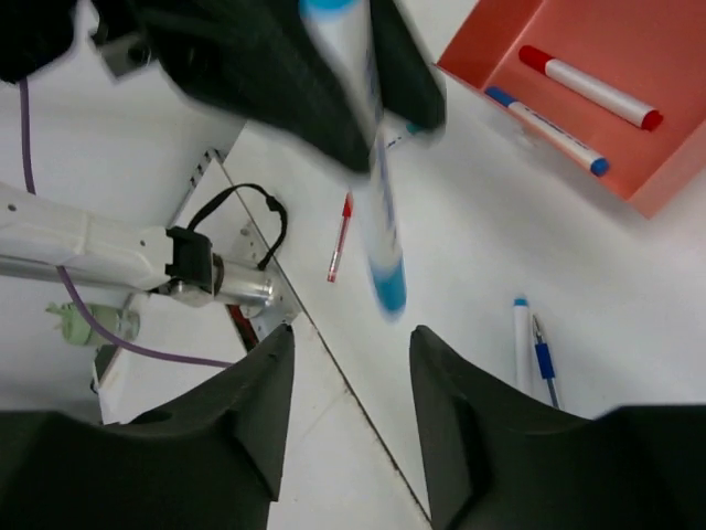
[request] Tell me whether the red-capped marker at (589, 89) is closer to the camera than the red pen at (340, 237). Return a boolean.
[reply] True
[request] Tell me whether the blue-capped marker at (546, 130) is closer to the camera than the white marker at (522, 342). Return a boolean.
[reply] True
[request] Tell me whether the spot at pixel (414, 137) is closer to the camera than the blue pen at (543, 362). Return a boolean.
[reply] False
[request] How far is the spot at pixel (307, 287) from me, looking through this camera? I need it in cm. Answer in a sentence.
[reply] The camera sees the spot at pixel (307, 287) at a depth of 57.8cm.
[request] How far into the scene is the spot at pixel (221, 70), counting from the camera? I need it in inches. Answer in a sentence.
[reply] From the viewpoint of this photo, the spot at pixel (221, 70) is 5.2in away.
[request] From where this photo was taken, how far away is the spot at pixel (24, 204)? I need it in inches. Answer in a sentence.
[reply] The spot at pixel (24, 204) appears at a camera distance of 15.0in.
